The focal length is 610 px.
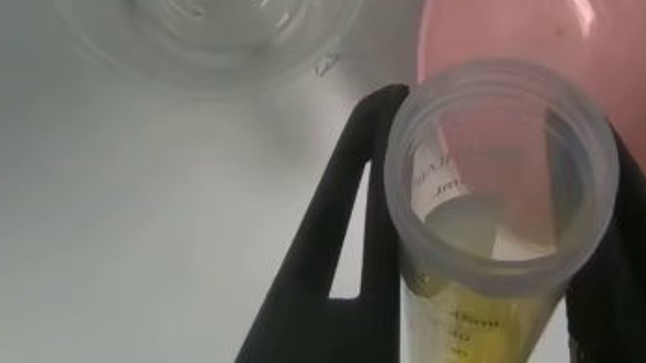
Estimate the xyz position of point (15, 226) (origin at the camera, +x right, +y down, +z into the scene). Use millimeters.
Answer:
(-117, 17, 260)

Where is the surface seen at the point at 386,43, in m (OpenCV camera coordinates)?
(0.028, -0.060, 0.259)

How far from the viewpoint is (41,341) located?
0.894 ft

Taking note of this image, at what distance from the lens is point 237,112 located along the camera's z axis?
25.9cm

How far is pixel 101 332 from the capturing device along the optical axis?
0.28 metres

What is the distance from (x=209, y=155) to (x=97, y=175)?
4.3 centimetres

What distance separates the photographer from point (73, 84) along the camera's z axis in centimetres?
24.9

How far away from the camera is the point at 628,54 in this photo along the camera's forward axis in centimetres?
25.3

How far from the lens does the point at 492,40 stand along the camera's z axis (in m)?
0.25

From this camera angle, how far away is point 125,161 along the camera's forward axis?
25.9 cm

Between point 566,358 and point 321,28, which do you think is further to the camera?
point 566,358

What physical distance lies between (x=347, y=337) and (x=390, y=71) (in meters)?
0.20

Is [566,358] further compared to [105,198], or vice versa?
[566,358]

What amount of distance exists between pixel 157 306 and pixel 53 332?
4.1 centimetres

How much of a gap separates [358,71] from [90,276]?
139mm

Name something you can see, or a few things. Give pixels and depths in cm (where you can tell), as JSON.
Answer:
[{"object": "pink bowl", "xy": [598, 40], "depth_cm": 25.5}, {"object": "tube", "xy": [496, 226]}]

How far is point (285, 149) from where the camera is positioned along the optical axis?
0.872 feet
